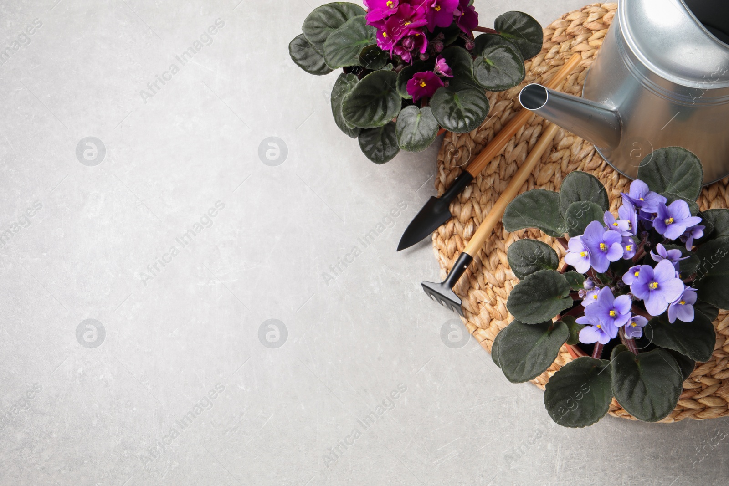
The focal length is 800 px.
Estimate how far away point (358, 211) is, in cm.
73.7
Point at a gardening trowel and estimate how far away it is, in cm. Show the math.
Location: (472, 171)
Opposite edges: (399, 251), (579, 55)
Size in the image = sqrt((579 - 399)^2 + (251 - 55)^2) = 266 px
Physical size ≈ 22.5 cm
Depth = focal length * physical size / size in the image = 800 * 22.5 / 266 = 67.7 cm
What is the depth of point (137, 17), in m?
0.786
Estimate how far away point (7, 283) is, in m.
0.757
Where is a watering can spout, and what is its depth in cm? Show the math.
Location: (574, 115)
Opposite edges: (521, 90), (619, 135)
Size in the image = sqrt((619 - 521)^2 + (135 - 90)^2) = 108 px
Physical size ≈ 7.6 cm
Depth = focal length * physical size / size in the image = 800 * 7.6 / 108 = 56.3 cm
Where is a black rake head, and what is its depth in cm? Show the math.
Location: (448, 284)
Opposite edges: (439, 303), (466, 253)
Size in the image = sqrt((466 - 439)^2 + (303 - 253)^2) = 57 px
Physical size ≈ 4.8 cm
Depth = focal length * physical size / size in the image = 800 * 4.8 / 57 = 67.4 cm
